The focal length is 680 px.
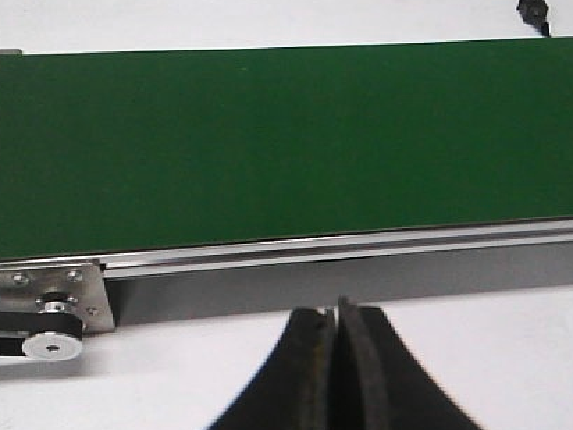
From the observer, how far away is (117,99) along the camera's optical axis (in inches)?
15.83

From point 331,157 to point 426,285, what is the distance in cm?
10.2

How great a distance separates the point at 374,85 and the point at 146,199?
156 mm

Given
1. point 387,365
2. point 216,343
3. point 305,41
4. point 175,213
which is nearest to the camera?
point 387,365

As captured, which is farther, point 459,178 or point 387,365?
point 459,178

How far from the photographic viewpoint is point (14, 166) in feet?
1.21

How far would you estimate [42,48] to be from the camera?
0.53 meters

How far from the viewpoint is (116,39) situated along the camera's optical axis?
0.54m

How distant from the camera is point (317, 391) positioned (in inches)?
3.55

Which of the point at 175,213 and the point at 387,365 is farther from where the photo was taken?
the point at 175,213

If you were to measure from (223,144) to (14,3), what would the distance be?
0.28m

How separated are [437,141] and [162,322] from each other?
0.616 feet

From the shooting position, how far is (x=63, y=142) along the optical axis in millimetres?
381

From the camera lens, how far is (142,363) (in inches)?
14.89

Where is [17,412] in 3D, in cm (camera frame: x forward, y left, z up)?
(36.1, 13.5, -9.9)

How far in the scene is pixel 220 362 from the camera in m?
0.38

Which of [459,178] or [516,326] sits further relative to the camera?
[516,326]

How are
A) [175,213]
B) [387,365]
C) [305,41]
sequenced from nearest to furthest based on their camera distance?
[387,365]
[175,213]
[305,41]

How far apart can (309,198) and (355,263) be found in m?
0.08

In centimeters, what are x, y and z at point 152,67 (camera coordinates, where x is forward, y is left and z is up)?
(42.0, 8.1, 9.0)

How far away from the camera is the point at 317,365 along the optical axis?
98mm

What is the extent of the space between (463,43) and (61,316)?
29.5 centimetres

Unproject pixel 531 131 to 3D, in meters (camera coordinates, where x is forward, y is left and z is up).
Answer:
(0.395, -0.145, 0.049)
